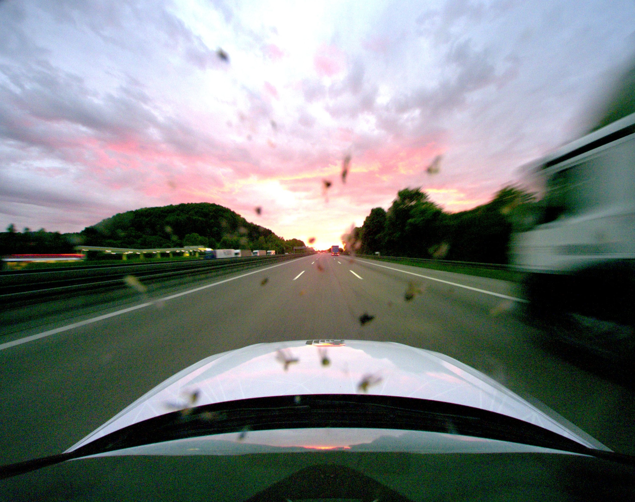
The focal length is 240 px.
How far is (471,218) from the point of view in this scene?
22.8 metres

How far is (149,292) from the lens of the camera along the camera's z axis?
9495 millimetres

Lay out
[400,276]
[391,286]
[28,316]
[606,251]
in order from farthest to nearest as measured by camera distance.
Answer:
[400,276], [391,286], [28,316], [606,251]

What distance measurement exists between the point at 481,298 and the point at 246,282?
10.1 m

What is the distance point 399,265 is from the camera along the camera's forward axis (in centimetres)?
2509

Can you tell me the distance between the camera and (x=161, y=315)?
596cm

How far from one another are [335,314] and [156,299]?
6421mm

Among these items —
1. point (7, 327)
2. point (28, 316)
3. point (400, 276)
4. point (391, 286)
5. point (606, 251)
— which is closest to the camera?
point (606, 251)

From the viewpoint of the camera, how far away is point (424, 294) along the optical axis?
8.48 meters

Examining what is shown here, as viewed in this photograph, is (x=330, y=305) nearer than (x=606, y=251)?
No

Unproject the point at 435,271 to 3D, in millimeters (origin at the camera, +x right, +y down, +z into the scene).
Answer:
(8312, 1593, 17311)

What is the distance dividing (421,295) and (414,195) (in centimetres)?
3516

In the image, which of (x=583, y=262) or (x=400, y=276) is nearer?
(x=583, y=262)

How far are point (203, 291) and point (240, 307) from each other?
12.9 ft

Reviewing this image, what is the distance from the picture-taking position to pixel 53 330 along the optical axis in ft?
16.0

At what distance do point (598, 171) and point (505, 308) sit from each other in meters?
4.39

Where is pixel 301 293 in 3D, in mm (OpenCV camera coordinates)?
(-760, 1634, 8924)

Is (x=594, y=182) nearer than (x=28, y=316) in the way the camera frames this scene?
Yes

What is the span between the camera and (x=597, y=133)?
2690 millimetres

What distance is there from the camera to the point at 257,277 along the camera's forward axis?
14661 mm

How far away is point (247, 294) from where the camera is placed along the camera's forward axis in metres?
8.74

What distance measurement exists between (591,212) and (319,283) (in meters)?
9.53

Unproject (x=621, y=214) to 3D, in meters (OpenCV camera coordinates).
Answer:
(3.37, -0.38, 2.67)
